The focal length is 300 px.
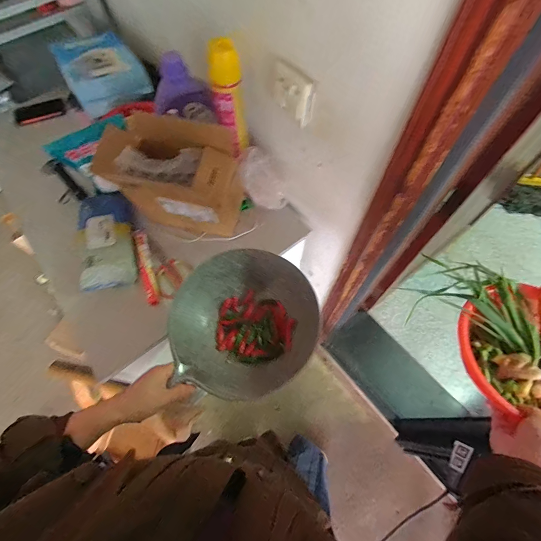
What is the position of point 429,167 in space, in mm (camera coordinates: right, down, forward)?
(226, -146, 432)

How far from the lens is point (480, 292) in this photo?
547 millimetres

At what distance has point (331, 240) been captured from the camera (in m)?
0.788

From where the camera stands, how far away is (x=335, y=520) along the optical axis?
45.32 inches

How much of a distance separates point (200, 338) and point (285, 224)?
0.401 m

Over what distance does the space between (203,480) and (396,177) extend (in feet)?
1.543

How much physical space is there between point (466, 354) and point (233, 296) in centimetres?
41.4

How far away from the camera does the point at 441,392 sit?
126.5 cm

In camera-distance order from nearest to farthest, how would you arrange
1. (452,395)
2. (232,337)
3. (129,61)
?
(232,337) → (129,61) → (452,395)

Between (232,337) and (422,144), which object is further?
(232,337)

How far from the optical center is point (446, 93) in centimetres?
35.1

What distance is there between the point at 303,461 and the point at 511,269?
1.441 metres

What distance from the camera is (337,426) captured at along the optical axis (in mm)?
1298

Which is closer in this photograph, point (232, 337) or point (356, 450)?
point (232, 337)

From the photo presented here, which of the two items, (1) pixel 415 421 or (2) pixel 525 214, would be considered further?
(2) pixel 525 214

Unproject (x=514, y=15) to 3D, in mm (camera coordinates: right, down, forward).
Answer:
(221, -231, 274)

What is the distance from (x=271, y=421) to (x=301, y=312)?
0.997 meters

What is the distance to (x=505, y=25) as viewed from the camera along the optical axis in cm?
28.3

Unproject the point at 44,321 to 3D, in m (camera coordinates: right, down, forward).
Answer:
(-1.047, 0.235, 1.402)

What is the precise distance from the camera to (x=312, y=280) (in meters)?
1.007

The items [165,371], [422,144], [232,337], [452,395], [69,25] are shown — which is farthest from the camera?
[452,395]

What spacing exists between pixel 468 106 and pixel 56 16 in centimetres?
132.7

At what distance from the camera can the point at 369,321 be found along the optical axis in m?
1.398
